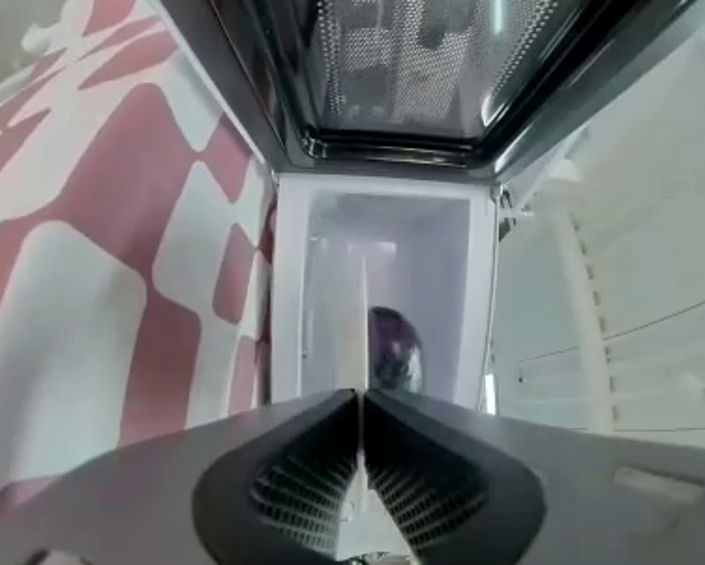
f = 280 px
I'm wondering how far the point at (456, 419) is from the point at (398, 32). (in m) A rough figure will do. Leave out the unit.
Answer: 0.17
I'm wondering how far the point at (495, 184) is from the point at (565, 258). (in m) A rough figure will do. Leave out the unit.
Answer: 2.60
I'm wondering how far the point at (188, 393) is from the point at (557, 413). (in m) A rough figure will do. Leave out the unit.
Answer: 3.22
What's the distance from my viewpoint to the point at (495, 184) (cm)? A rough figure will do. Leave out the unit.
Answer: 26
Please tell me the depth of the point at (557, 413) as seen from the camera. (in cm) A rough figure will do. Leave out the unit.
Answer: 229
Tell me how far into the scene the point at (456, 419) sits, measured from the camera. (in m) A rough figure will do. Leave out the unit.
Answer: 0.08
